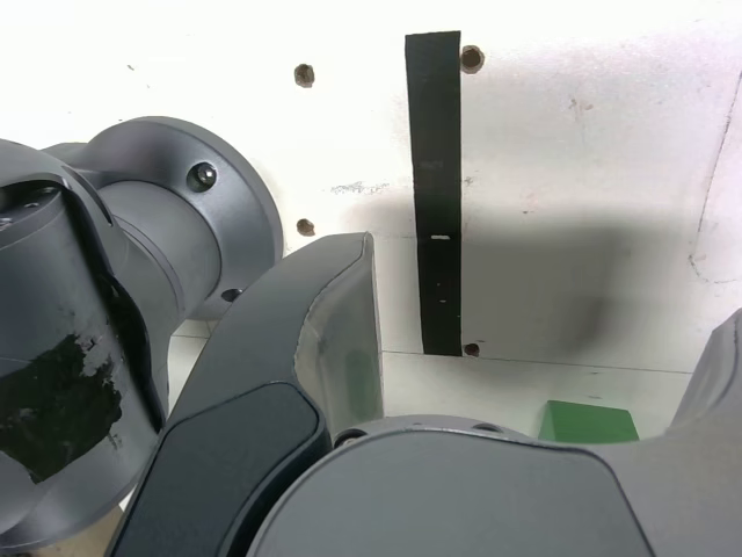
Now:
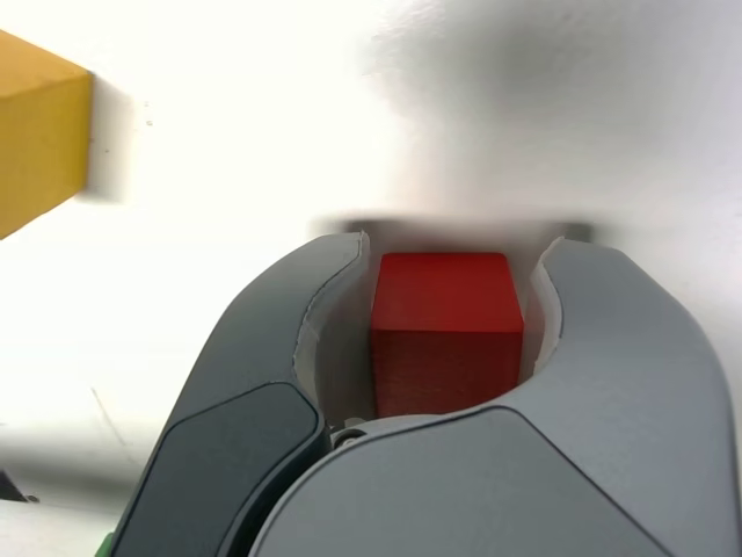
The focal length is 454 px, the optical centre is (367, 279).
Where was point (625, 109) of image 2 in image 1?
out of view
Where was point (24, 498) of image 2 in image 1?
[461, 349]
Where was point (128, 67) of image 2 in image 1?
out of view
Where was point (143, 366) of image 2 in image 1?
out of view
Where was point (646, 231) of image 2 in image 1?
out of view
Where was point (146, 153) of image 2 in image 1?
out of view
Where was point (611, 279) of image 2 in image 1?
out of view
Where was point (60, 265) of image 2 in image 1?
out of view
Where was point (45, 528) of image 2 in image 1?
[454, 400]
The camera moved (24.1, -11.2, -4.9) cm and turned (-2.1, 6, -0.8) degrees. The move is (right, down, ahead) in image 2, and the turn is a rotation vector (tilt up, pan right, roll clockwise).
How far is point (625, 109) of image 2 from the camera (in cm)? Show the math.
Same point in image 1: out of view, so can't triangulate
Depth ≈ 11.8 cm
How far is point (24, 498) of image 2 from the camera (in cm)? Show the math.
Same point in image 1: (461, 349)
Lens distortion: small
Without the rotation = (461, 349) rotated by (2.1, -6, 0.8) degrees = (411, 332)
Shift in x = 411 - 24 = 387 px
Pixels from centre = 411 - 367 = 44 px
Depth = (focal length × move right - pixels from centre × move ahead) / shift = (454 × 24.1 - 44 × (-4.9)) / 387 = (10941.4 - (-215.6)) / 387 = 11157 / 387 = 28.8 cm
